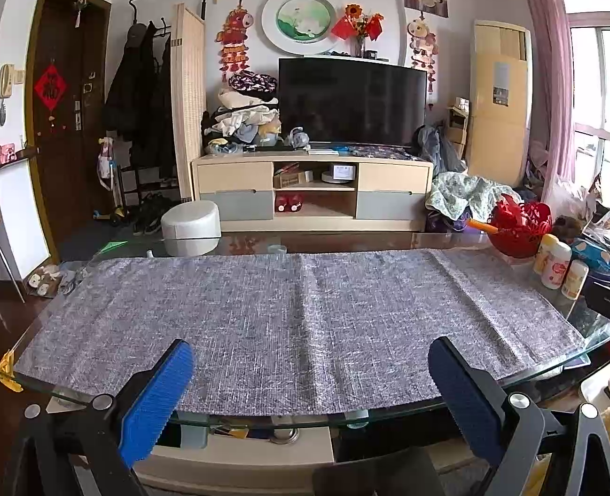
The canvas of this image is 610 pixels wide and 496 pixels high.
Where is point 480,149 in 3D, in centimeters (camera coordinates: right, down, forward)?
(126.4, -73.0, 173.9)

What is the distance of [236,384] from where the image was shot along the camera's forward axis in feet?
1.051

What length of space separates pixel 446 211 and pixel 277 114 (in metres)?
1.252

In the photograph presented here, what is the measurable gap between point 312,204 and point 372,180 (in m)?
0.444

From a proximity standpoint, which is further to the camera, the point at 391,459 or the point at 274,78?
the point at 274,78

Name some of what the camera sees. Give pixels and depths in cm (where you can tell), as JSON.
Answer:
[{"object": "glass table", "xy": [77, 391]}, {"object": "dark open-topped bin", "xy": [410, 478], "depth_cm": 30.9}, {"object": "grey cloth mat", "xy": [298, 314], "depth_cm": 44.9}]

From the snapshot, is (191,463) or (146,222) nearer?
(191,463)

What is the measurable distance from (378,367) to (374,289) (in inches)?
7.50

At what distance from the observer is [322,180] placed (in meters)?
1.830

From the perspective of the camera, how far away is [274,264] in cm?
60.0

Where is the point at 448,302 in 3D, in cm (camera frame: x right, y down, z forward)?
(25.8, 9.6, 47.1)

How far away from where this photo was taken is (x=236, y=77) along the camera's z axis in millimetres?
1718

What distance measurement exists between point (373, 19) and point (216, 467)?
2.461 meters

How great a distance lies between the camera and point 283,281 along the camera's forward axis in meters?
0.540

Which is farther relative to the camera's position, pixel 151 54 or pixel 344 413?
pixel 151 54

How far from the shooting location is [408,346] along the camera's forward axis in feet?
1.239

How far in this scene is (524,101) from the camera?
54.61 inches

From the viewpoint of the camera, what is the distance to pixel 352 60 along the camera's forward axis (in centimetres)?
172.3
